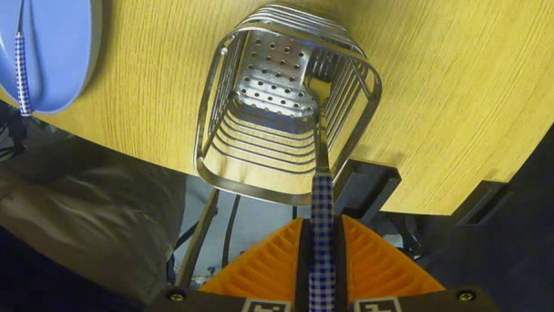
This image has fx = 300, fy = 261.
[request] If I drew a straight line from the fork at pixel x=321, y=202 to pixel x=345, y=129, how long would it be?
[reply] 0.136 metres
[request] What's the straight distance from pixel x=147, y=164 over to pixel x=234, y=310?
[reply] 0.441 metres
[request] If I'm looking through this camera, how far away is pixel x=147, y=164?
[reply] 0.466 metres
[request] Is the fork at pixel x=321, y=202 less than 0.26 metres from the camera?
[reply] yes
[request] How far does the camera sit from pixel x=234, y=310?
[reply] 0.075 metres
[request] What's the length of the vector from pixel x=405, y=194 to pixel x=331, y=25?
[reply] 0.230 metres
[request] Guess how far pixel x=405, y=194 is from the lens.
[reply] 0.314 metres
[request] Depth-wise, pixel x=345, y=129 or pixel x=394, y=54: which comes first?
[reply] pixel x=394, y=54
